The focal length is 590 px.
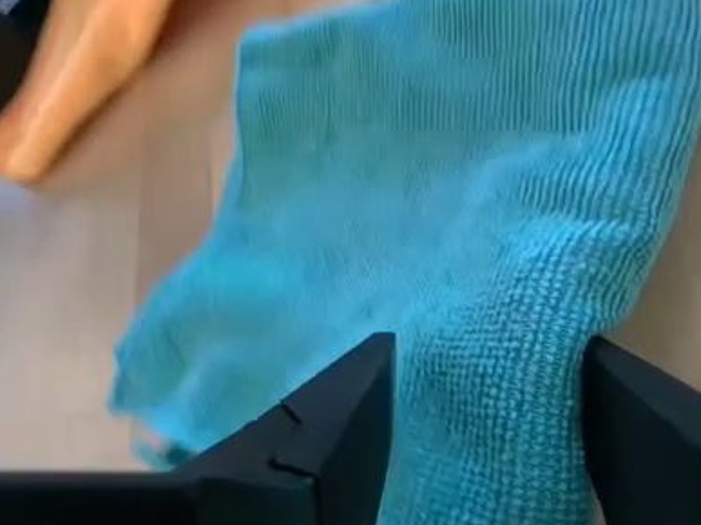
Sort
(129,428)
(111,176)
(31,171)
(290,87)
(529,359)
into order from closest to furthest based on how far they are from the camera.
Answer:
(529,359) → (290,87) → (129,428) → (111,176) → (31,171)

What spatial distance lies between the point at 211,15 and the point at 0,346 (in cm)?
19.3

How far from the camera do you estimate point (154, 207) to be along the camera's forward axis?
0.26m

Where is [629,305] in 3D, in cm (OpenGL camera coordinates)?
(5.4, -0.8, -10.7)

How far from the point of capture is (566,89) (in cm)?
13.0

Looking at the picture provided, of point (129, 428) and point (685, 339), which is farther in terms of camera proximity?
point (129, 428)

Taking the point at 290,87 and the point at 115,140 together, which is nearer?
the point at 290,87

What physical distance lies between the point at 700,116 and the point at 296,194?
119 millimetres

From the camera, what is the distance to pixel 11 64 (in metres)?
0.39

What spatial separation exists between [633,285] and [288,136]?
0.12 meters

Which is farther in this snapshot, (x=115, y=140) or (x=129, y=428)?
(x=115, y=140)

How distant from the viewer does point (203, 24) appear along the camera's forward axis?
0.28 meters

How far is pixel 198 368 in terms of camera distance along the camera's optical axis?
19.7cm

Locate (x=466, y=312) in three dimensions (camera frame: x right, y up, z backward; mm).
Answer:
(23, -10, -115)

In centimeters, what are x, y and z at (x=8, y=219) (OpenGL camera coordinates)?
(-19.1, 2.4, -36.0)

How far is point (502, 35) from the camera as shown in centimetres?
14.4

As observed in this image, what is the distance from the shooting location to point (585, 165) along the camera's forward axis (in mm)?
117

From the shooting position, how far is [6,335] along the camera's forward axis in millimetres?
317

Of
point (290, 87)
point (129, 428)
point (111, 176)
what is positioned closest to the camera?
point (290, 87)

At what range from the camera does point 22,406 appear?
0.28m

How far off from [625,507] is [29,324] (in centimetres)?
29.7

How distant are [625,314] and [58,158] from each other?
1.058ft

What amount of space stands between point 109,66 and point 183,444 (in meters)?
0.21
